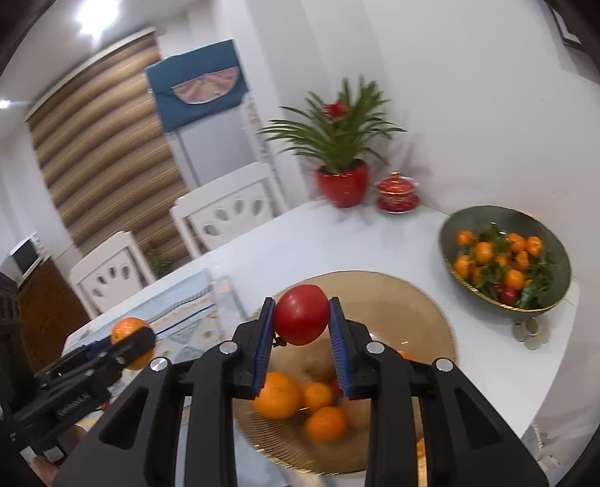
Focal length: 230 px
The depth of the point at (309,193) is 0.76 meters.
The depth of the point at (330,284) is 0.34 meters.
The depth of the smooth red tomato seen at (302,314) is 0.11 meters.
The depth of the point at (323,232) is 0.58 meters.
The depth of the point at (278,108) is 0.61 meters.
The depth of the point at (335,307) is 0.11 meters.
